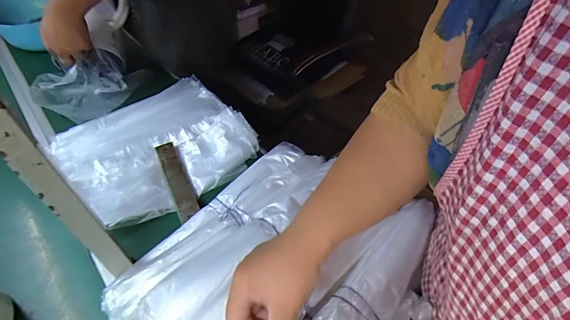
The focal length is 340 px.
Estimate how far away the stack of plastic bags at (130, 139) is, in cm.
74.1
